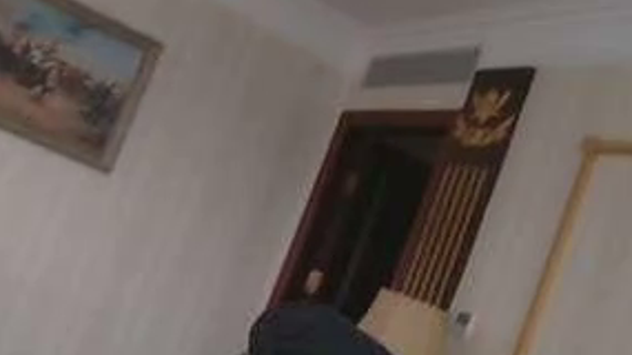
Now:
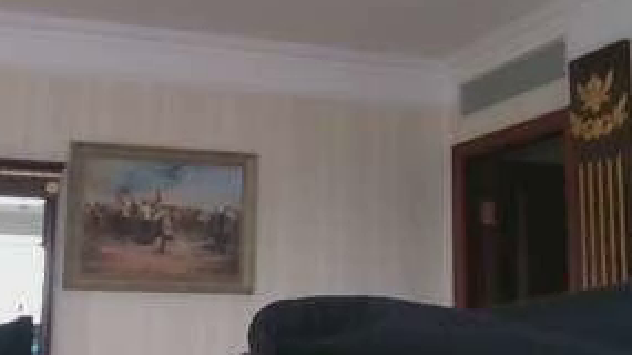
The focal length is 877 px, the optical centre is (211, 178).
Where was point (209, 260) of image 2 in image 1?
[80, 126]
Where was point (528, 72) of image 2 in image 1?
[437, 67]
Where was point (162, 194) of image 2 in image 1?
[59, 46]
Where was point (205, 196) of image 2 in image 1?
[99, 64]
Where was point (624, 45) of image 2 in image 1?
[529, 72]
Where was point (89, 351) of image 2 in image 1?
out of view
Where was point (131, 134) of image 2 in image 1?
out of view
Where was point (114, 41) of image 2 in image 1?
out of view
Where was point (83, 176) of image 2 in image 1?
out of view
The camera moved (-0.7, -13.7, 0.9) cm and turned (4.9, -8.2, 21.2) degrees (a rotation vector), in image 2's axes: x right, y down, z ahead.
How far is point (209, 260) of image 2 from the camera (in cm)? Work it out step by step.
Same point in image 1: (80, 126)
Lens distortion: small
With the camera's turn undone = (80, 126) rotated by (-4.9, 8.2, -21.2) degrees = (208, 227)
Shift in y = 227 - 260 = -33 px
Pixels from centre = 227 - 178 = 49 px
Depth = (focal length × move down - pixels from centre × move ahead) / shift = (877 × (-13.7) - 49 × 0.9) / (-33) = (-12014.9 - 44.1) / (-33) = -12059 / (-33) = 365.4 cm
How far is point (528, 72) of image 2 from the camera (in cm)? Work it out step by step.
Same point in image 1: (437, 67)
Lens distortion: small
With the camera's turn undone = (437, 67) rotated by (-4.9, 8.2, -21.2) degrees = (526, 38)
Shift in y = 38 - 72 = -34 px
Pixels from centre = 38 - 178 = -140 px
Depth = (focal length × move down - pixels from centre × move ahead) / shift = (877 × (-13.7) - (-140) × 0.9) / (-34) = (-12014.9 - (-126)) / (-34) = -11888.9 / (-34) = 349.7 cm
